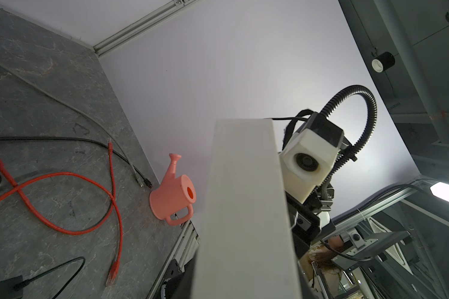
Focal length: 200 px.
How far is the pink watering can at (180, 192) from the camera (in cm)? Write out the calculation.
Actual span ≈ 12.5 cm
Opposite edges: (161, 183), (195, 200)
Span in the image = √((195 − 161)² + (200 − 183)²) = 38 px
Depth = focal length × actual span ÷ span in the image = 200 × 12.5 ÷ 38 = 65.8 cm
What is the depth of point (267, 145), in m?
0.091
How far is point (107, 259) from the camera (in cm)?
42.3
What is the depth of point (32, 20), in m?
0.536
